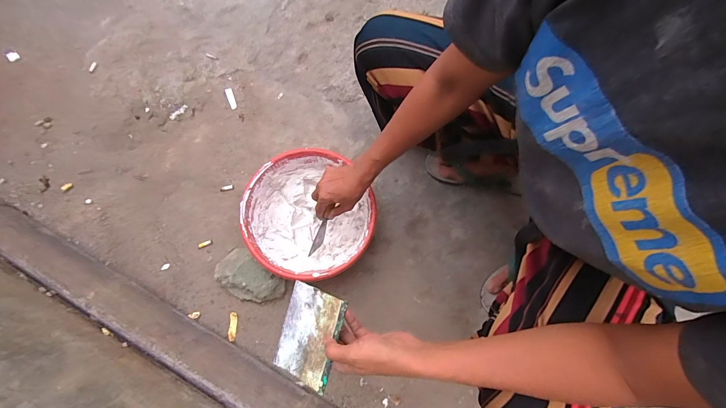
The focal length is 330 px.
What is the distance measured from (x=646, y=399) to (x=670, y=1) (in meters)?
0.333

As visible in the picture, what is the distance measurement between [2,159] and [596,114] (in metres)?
1.147

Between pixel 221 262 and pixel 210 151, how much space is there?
0.909ft

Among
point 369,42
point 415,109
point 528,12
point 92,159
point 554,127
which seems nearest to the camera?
point 528,12

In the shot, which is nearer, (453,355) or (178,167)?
(453,355)

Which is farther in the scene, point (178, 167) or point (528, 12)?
point (178, 167)

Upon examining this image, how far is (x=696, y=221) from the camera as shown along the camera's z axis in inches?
7.73

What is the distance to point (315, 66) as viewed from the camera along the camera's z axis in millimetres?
848

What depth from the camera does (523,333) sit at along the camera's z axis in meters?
0.367

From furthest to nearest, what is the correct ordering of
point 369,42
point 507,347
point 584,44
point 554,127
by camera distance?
point 369,42
point 507,347
point 554,127
point 584,44

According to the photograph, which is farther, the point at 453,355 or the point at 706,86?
the point at 453,355

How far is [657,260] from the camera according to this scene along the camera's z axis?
0.226 meters

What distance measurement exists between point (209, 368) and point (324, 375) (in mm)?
280

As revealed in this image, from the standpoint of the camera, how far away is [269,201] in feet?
2.329

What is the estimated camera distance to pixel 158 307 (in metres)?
0.614

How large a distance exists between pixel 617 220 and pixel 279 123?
0.718 m

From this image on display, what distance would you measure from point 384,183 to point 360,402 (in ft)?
1.482

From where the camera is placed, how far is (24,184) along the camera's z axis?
748 mm

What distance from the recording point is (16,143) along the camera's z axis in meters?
0.779

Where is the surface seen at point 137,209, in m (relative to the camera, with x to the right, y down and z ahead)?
(-0.507, 0.012, 0.734)

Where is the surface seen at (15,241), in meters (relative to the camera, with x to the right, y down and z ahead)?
(-0.669, 0.072, 0.629)

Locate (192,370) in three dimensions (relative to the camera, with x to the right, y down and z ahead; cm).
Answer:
(-29.5, 28.8, 56.4)

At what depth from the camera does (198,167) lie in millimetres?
766
